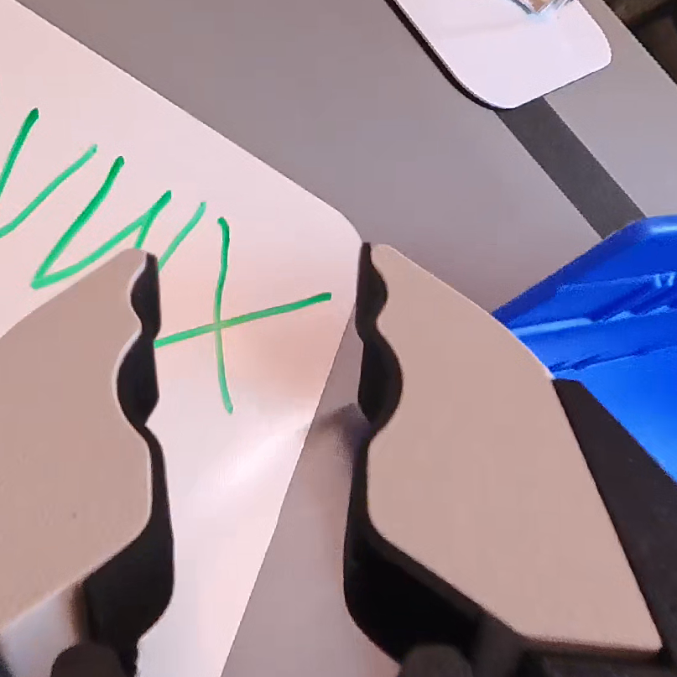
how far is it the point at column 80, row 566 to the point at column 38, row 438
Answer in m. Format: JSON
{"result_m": 0.021}
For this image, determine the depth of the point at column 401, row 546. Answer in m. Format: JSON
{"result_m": 0.073}
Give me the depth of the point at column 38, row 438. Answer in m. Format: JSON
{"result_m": 0.080}
